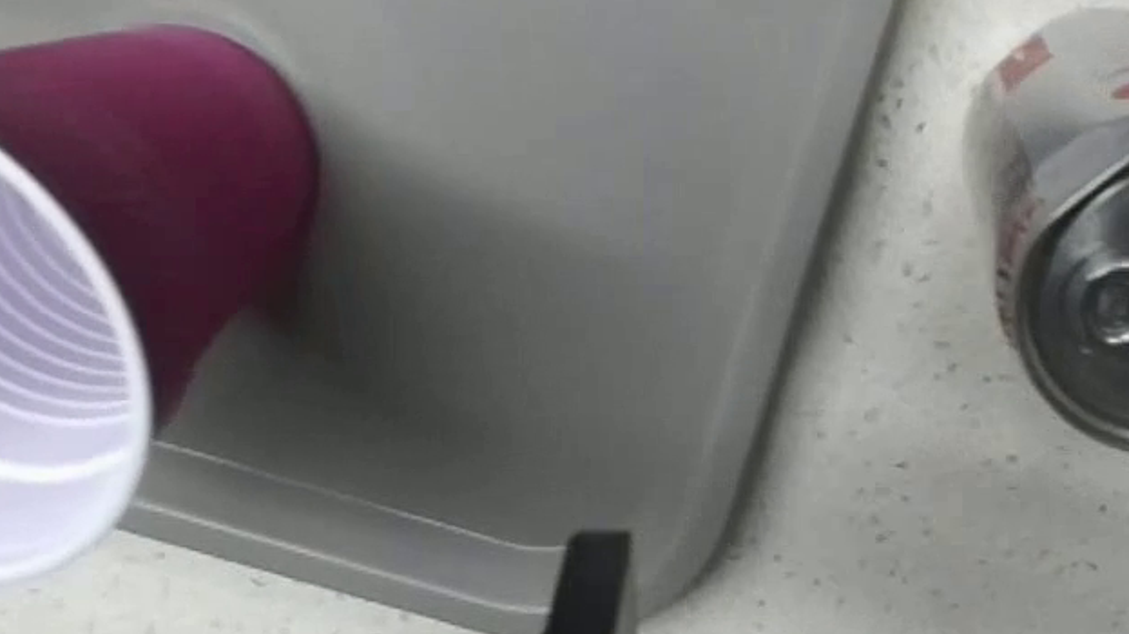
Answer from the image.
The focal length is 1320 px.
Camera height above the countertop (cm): 30.2
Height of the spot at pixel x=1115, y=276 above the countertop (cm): 11.1
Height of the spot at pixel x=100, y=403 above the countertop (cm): 7.1
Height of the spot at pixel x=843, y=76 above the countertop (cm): 1.8
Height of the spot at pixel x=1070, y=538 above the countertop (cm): 0.0
